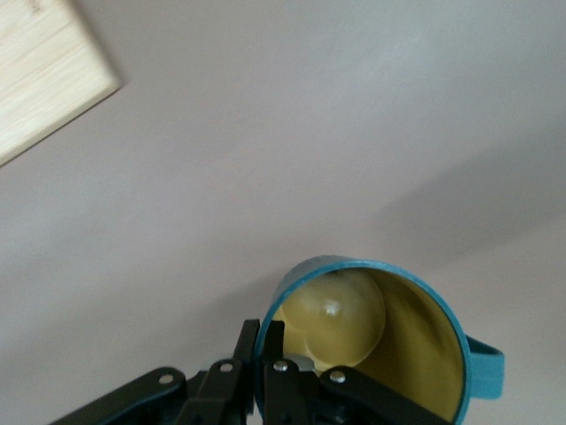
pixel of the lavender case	lavender case not found
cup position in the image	[371, 341]
